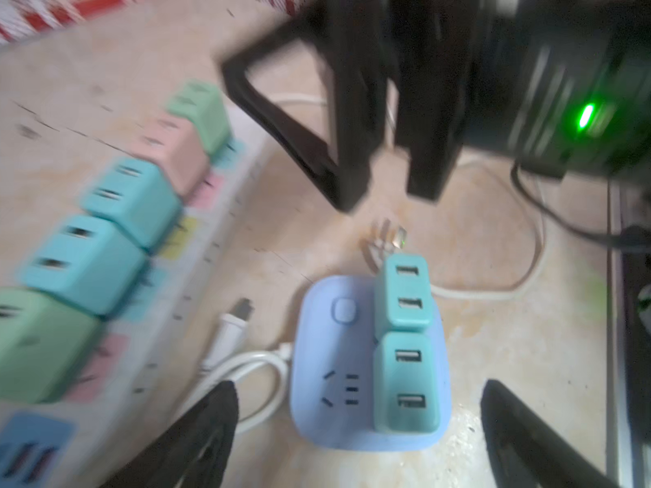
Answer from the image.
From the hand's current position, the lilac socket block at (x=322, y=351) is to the left.
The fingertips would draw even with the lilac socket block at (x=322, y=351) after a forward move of 6.3cm.
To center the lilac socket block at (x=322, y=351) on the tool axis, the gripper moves 2.1cm left and 4.6cm down.
